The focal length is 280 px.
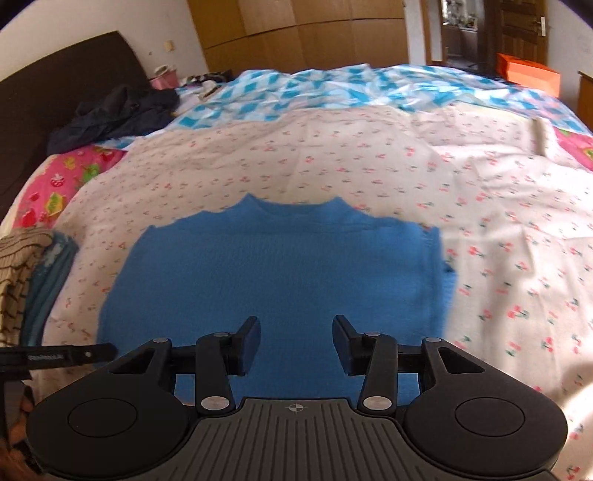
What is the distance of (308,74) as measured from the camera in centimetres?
90.7

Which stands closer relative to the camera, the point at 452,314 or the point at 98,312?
the point at 452,314

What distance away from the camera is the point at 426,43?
70.85 inches

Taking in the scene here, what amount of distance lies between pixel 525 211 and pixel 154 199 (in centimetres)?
56.6

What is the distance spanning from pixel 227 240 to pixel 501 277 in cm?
29.3

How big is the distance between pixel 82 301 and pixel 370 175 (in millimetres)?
446

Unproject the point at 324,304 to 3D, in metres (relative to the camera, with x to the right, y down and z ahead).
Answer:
(0.024, 0.042, 0.234)

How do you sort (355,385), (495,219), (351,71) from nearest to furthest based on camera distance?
(355,385)
(495,219)
(351,71)

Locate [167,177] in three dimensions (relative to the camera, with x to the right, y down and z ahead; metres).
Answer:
(-0.248, -0.151, 0.476)

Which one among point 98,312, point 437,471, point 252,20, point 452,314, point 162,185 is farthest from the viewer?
point 252,20

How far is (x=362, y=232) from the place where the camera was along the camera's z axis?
0.280m

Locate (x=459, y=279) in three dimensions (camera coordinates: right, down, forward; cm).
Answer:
(15.6, 2.2, 23.4)

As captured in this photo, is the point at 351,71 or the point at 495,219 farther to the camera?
the point at 351,71

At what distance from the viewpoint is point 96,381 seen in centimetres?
5.3

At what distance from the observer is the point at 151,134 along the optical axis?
2.269 feet

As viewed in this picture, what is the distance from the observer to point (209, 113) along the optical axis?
0.758 metres

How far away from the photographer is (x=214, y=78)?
131.6cm

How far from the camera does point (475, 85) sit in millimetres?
665

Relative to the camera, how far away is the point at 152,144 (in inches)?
25.58

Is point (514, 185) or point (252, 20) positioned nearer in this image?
point (514, 185)

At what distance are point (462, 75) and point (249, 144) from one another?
37.25 inches

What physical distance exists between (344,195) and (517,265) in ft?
0.730

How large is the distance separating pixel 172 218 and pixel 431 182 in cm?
37.8
